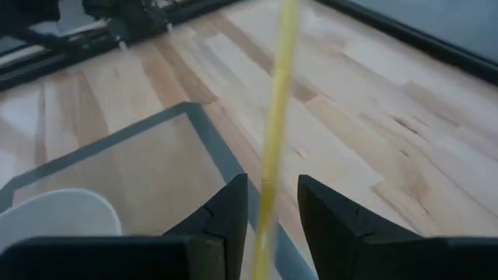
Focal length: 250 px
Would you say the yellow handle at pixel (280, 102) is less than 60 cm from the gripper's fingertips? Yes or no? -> Yes
